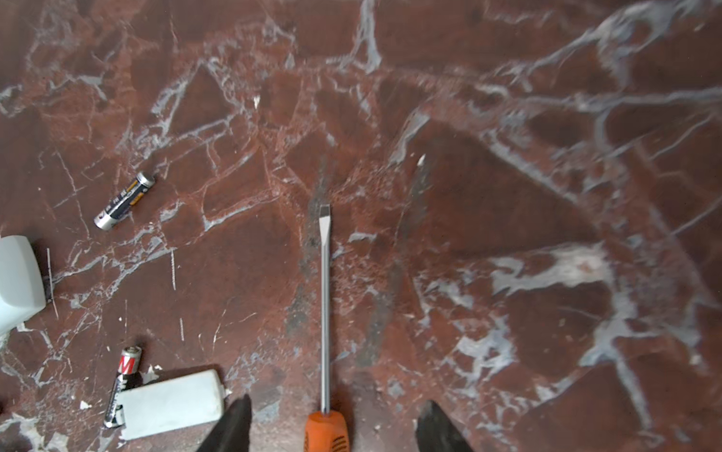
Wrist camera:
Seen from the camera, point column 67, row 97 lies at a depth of eight inches.
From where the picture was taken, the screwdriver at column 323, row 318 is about seven inches away.
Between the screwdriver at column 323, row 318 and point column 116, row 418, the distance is five inches.
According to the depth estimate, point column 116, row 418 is seven inches from the camera.
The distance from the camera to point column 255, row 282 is seven inches.
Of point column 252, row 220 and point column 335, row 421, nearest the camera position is point column 335, row 421.
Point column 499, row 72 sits seven inches from the camera.
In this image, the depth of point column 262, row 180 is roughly seven inches.
